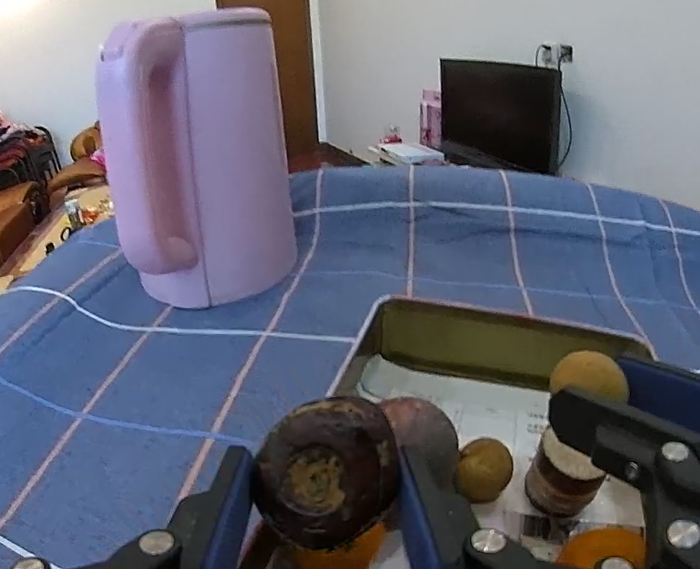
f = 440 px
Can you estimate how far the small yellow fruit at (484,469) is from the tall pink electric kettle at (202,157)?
Best guess: 24.5cm.
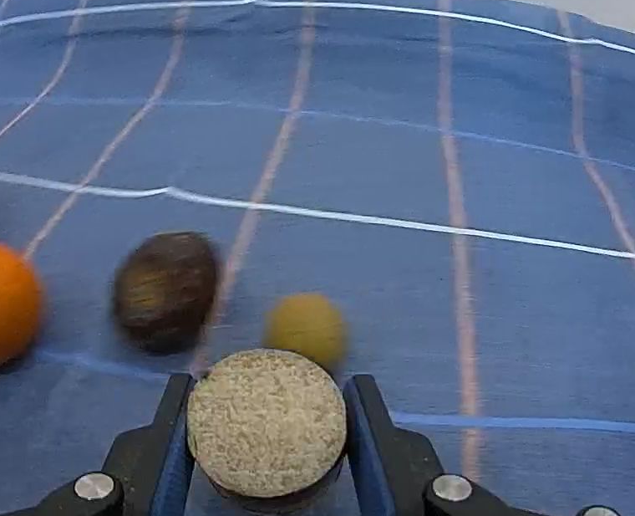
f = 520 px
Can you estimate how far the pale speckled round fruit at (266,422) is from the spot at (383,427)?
Best guess: 2.3cm.
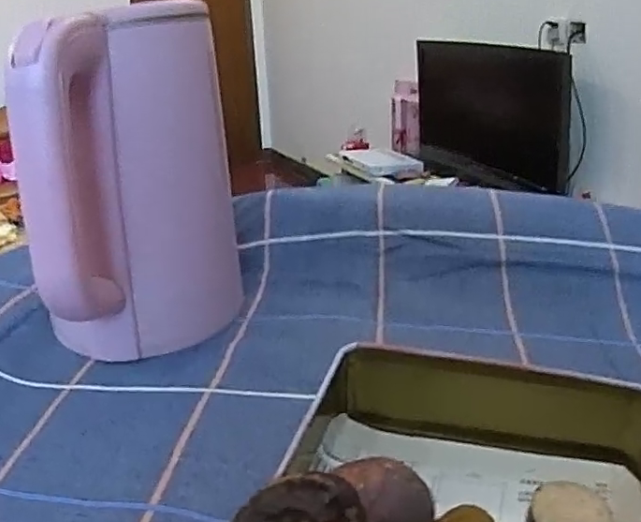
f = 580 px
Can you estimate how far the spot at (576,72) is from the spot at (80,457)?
Best guess: 178.8cm.
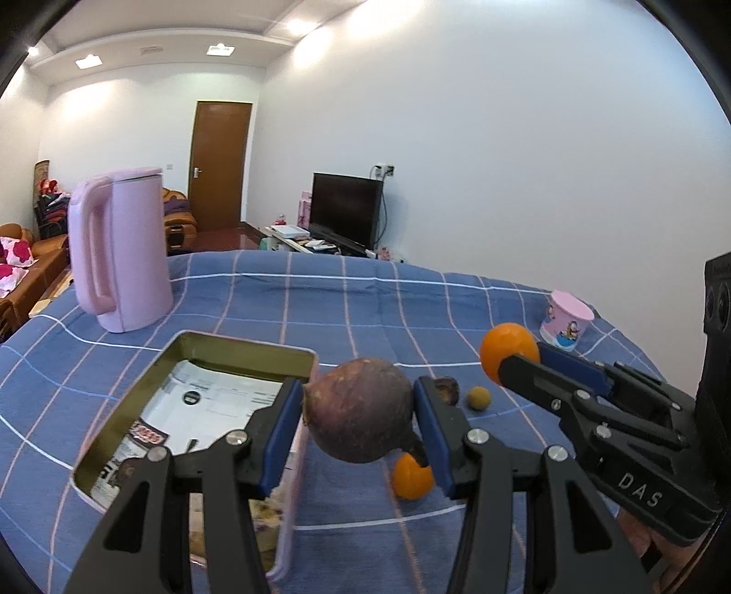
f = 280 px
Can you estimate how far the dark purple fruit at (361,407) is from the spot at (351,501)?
Best guess: 12.7cm.
